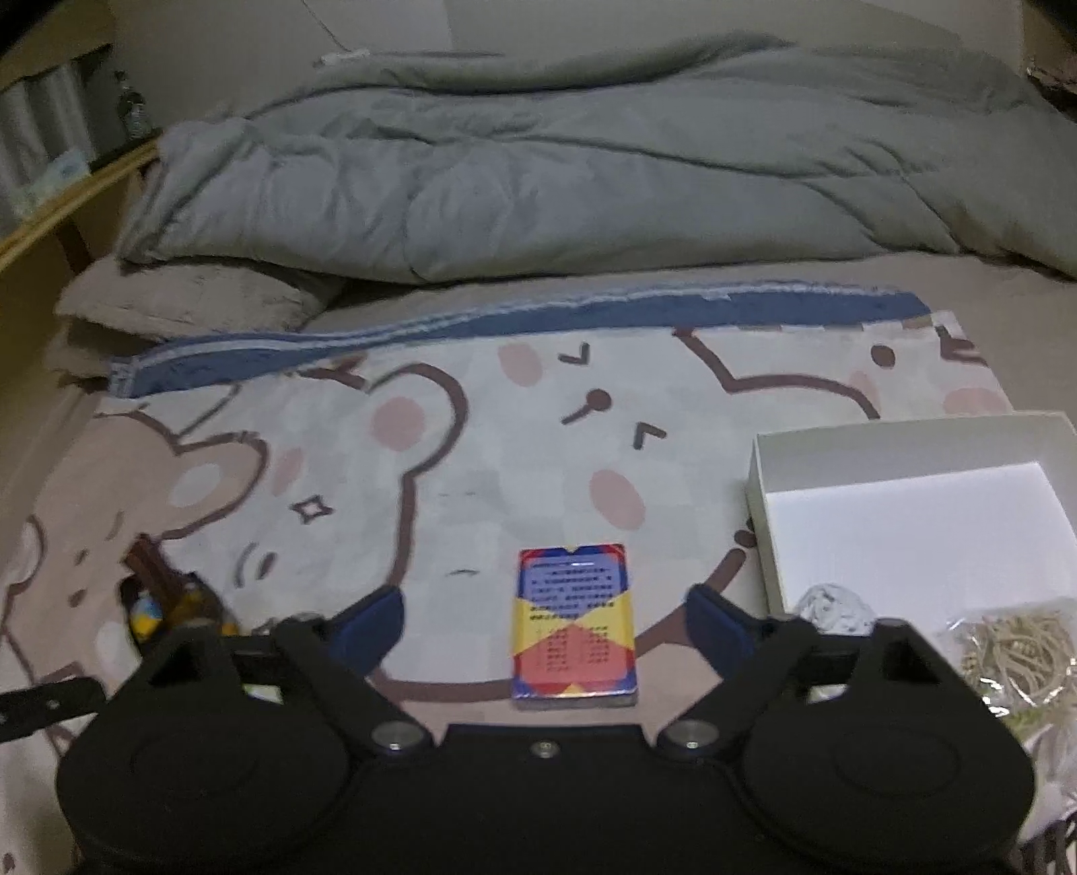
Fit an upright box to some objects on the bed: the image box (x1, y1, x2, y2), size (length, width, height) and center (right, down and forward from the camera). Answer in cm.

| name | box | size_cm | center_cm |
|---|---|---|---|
| colorful card box | [512, 545, 638, 709] | [8.7, 5.9, 2.8] | [1.8, 9.7, 24.3] |

